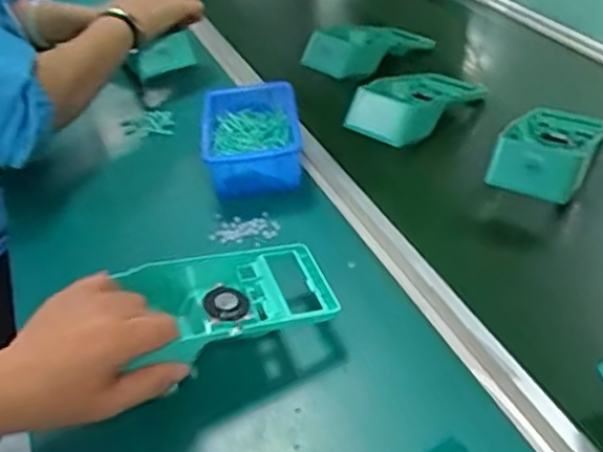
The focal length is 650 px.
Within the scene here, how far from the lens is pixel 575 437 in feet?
1.418

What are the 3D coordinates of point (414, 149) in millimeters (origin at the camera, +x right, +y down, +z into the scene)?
(125, -85, 722)

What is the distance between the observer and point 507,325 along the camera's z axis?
62.1cm

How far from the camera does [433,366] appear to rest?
1.561 ft

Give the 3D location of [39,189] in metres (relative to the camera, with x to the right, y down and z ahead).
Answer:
(-0.295, -0.041, 0.735)

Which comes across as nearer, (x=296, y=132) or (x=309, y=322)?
(x=309, y=322)

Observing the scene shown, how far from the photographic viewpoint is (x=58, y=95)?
731 millimetres

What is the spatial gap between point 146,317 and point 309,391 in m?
0.127

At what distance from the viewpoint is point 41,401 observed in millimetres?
387

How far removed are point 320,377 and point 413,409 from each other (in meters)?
0.070

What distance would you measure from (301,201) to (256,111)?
0.150m

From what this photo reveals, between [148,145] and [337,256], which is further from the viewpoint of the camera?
[148,145]

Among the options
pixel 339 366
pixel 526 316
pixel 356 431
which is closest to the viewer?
pixel 356 431

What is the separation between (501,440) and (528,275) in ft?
0.699

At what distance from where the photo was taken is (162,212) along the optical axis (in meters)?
0.746

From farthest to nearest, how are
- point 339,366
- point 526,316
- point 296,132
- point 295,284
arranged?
1. point 296,132
2. point 526,316
3. point 295,284
4. point 339,366

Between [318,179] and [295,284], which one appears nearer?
[295,284]

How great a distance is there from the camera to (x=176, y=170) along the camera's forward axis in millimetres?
697

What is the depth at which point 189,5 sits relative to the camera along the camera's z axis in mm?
786

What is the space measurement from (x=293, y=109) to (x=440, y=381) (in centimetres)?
36.3

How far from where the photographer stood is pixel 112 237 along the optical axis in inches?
31.07

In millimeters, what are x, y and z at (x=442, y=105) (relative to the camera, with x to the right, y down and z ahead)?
(154, -132, 714)

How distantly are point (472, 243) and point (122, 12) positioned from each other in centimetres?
46.9
